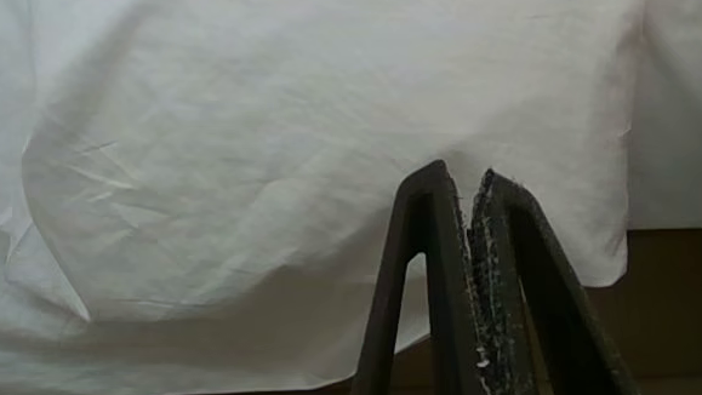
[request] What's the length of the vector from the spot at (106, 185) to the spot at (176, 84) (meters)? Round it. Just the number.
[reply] 0.08
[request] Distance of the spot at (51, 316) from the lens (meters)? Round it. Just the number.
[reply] 0.65
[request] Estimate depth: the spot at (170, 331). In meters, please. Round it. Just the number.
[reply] 0.64
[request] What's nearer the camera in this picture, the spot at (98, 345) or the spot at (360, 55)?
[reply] spot at (360, 55)
